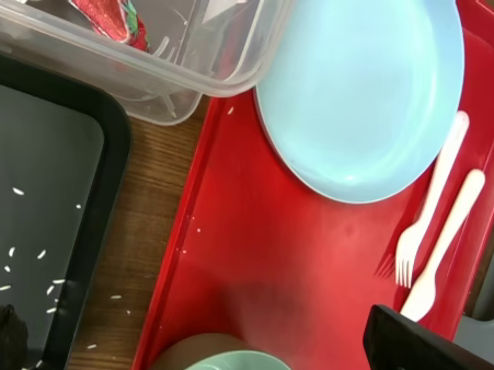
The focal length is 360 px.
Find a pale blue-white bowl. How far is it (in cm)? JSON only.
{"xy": [359, 91], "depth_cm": 27.0}
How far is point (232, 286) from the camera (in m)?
0.26
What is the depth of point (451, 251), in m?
0.33
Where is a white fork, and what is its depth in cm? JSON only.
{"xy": [412, 235], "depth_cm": 30.4}
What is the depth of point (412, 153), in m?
0.28
